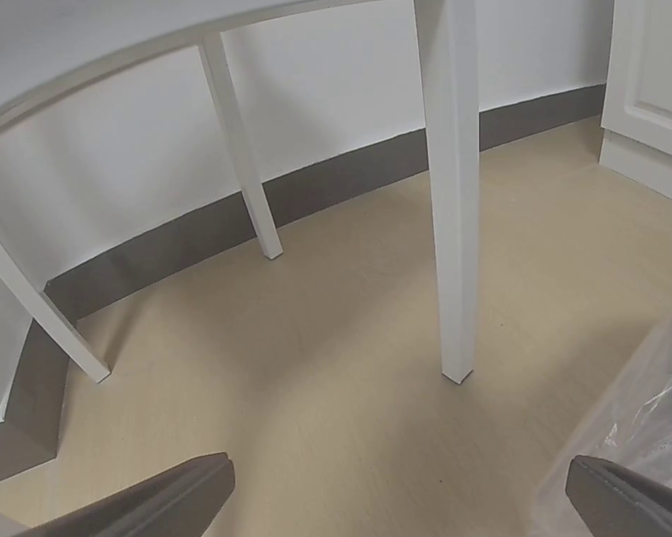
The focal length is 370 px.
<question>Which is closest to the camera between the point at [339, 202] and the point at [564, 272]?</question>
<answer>the point at [564, 272]</answer>
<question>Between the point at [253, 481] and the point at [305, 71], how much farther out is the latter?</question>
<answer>about 0.238m</answer>
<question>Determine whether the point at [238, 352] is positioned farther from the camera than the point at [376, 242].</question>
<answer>no</answer>
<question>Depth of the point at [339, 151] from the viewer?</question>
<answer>about 0.669m</answer>
